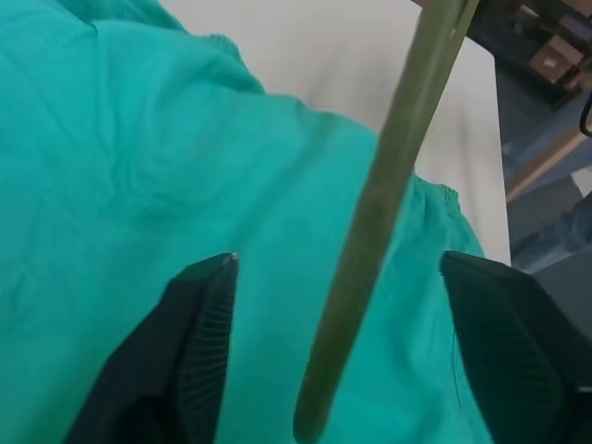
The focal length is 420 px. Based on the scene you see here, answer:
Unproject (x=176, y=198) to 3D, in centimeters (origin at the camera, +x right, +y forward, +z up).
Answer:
(-5.3, 18.6, 1.0)

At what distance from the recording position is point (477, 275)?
3.38 inches

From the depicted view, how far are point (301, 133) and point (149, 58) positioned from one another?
83 mm

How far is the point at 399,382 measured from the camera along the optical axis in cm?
17.6

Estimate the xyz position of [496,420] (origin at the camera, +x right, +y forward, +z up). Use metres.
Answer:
(0.038, 0.077, -0.037)

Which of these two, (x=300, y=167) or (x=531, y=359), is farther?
(x=300, y=167)

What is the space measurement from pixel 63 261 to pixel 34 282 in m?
0.01

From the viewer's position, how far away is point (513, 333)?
0.07 metres

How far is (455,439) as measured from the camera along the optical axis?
167 mm

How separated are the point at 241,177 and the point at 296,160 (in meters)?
0.03

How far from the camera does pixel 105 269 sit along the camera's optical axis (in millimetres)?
159

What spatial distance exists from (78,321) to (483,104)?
0.45 metres

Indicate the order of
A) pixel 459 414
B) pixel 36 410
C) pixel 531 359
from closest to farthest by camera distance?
pixel 531 359, pixel 36 410, pixel 459 414

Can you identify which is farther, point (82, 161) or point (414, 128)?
point (82, 161)

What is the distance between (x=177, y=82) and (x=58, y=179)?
7.2 cm

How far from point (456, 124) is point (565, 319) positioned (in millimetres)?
363

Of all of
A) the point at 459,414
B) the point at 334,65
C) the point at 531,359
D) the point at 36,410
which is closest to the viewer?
the point at 531,359

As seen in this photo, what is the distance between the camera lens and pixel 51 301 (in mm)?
144

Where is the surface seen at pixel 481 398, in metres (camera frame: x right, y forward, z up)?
(0.037, 0.082, -0.036)

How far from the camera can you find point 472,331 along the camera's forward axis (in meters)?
0.09

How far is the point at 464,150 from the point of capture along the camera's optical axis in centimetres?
37.1

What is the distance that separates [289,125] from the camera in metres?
0.23

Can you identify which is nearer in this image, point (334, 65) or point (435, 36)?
point (435, 36)
